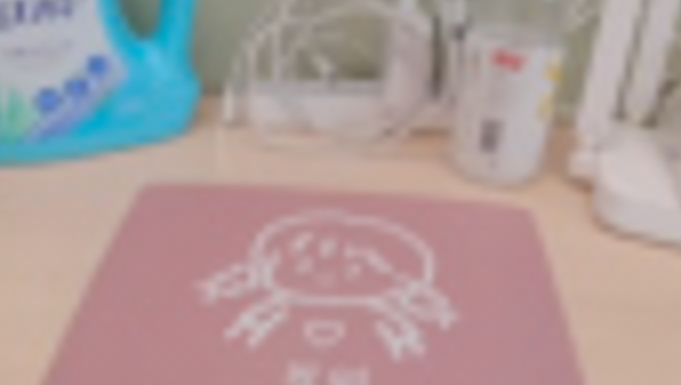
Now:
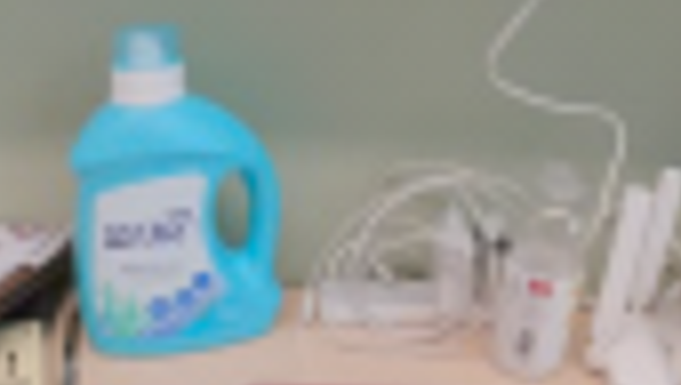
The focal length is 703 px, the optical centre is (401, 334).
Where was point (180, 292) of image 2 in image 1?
[71, 81]
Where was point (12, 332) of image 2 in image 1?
out of view
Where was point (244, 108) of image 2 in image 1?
out of view
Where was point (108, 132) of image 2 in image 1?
out of view
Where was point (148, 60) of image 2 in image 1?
out of view
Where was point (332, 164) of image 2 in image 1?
out of view
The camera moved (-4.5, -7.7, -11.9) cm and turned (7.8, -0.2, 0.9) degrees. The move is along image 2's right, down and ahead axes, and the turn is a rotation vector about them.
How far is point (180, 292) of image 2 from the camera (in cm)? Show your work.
Same point in image 1: (71, 81)
Lens distortion: too large to triangulate
Depth by eye ≈ 56.6 cm
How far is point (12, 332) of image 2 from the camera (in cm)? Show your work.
Same point in image 1: out of view, so can't triangulate
Depth by eye ≈ 54.5 cm
